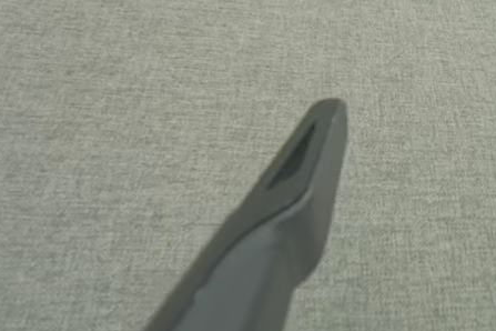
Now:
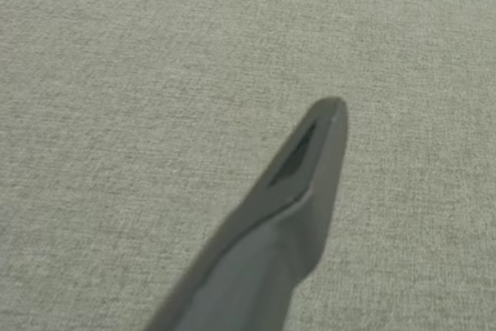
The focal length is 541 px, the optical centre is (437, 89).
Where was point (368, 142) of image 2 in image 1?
[206, 73]
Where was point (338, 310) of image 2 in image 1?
[146, 274]
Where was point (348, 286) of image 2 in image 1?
[162, 244]
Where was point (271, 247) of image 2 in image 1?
on the gripper
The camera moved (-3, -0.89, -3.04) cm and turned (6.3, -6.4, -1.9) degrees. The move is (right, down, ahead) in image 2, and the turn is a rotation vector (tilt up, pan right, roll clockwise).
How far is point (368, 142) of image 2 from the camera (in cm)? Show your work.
Match in image 1: (206, 73)
Lens distortion: small
Without the rotation = (206, 73) rotated by (-6.3, 6.4, 1.9) degrees = (274, 126)
Disparity in x = 274 - 368 = -94 px
Pixels from centre = 274 - 437 = -163 px
Depth = (focal length * move right - pixels from centre * move ahead) / disparity = (541 * (-3) - (-163) * (-3.04)) / (-94) = (-1623 - 495.52) / (-94) = -2118.52 / (-94) = 22.5 cm
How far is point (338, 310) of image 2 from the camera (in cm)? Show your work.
Match in image 1: (146, 274)
Lens distortion: small
Without the rotation = (146, 274) rotated by (-6.3, 6.4, 1.9) degrees = (203, 322)
Disparity in x = 203 - 338 = -135 px
Pixels from centre = 203 - 437 = -234 px
Depth = (focal length * move right - pixels from centre * move ahead) / disparity = (541 * (-3) - (-234) * (-3.04)) / (-135) = (-1623 - 711.36) / (-135) = -2334.36 / (-135) = 17.3 cm
